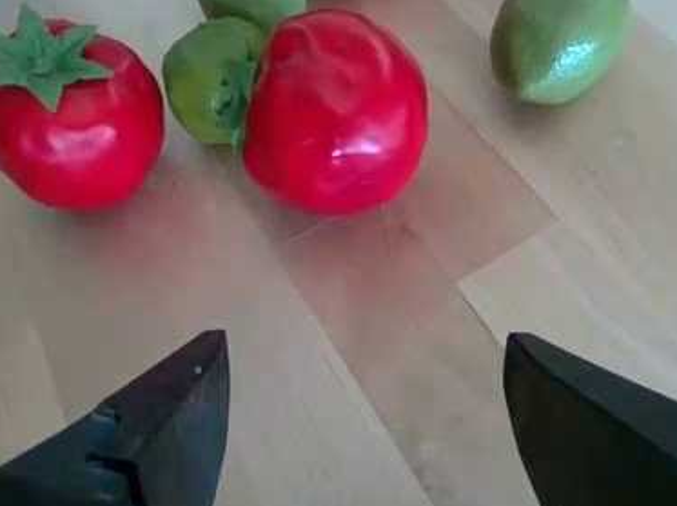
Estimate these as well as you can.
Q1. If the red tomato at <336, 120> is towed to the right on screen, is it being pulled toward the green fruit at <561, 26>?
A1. yes

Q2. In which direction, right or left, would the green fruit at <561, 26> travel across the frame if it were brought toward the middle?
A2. left

